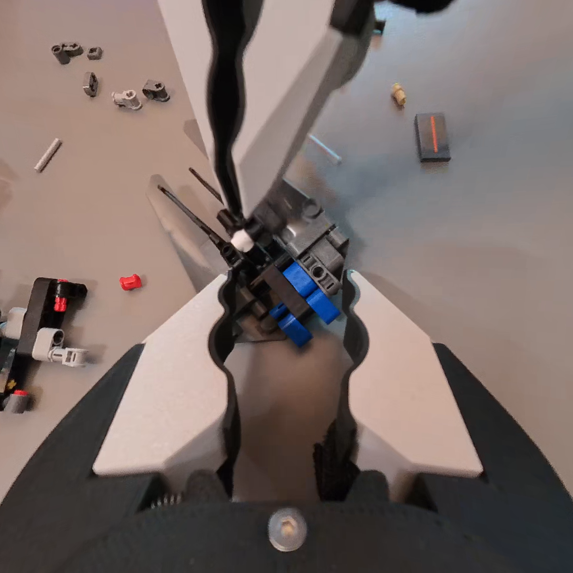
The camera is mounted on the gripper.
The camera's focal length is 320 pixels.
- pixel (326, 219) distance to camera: 15 cm
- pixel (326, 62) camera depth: 8 cm
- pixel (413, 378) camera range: 8 cm
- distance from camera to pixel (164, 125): 21 cm
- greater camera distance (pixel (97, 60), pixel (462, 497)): pixel (97, 60)
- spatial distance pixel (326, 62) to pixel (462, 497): 10 cm
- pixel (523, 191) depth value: 17 cm
